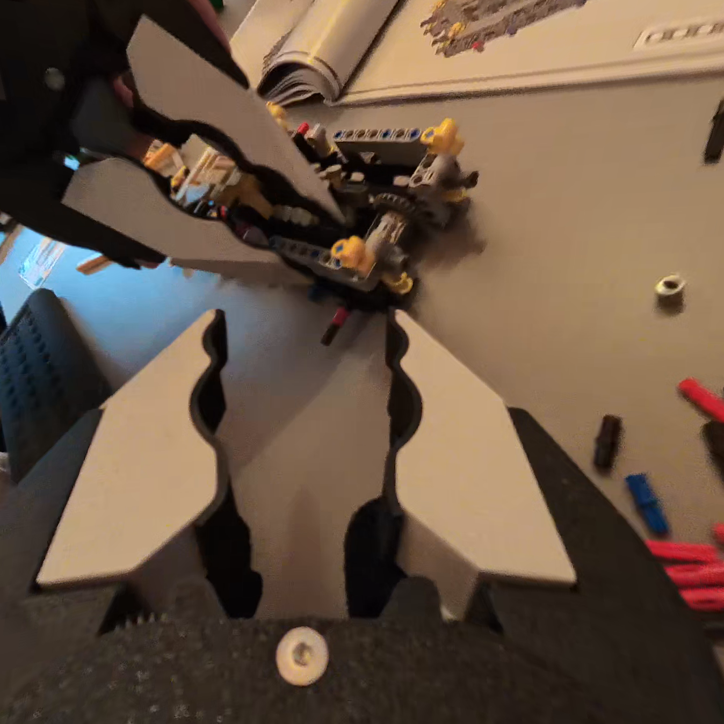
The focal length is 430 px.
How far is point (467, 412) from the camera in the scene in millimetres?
94

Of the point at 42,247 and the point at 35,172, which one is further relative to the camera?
the point at 42,247

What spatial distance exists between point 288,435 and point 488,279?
0.381ft

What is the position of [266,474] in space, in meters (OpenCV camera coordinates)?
(-0.048, 0.055, 0.207)

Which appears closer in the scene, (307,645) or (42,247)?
(307,645)

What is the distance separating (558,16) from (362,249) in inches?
7.08

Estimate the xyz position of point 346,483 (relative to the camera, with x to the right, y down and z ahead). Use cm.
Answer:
(-0.8, 5.2, 18.5)

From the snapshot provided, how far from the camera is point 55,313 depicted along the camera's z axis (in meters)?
0.382

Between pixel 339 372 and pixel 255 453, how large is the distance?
0.060 meters

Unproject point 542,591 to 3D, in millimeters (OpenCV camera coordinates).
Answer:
(24, 32, 64)

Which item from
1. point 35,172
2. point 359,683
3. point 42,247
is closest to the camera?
point 359,683

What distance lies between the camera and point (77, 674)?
4.5 centimetres

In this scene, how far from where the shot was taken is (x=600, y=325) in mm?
164

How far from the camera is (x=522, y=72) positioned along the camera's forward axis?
22.8 cm

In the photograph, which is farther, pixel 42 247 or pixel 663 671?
pixel 42 247

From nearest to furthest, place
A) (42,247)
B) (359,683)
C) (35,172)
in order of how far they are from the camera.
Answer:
(359,683)
(35,172)
(42,247)

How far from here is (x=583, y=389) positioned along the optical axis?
15.8 cm

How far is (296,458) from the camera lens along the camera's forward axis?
0.203 meters

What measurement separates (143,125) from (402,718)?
0.636 feet

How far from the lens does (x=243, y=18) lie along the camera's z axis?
19.07 inches

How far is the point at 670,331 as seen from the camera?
15.3 cm

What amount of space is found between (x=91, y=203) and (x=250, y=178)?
0.084 metres
